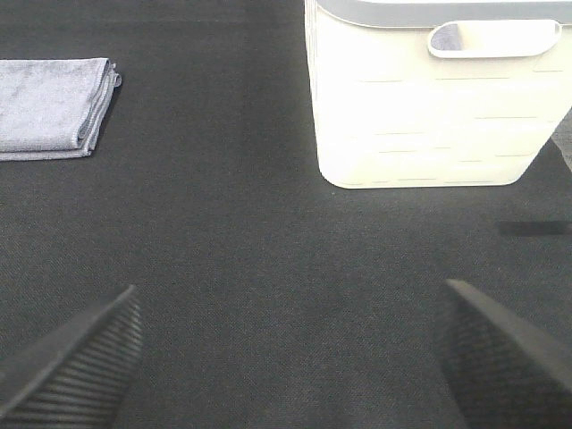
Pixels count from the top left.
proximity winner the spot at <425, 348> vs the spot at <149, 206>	The spot at <425, 348>
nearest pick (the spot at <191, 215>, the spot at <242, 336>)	The spot at <242, 336>
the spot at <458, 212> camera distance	0.453 m
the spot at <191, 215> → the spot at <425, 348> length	0.246 m
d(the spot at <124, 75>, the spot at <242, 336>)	0.396 m
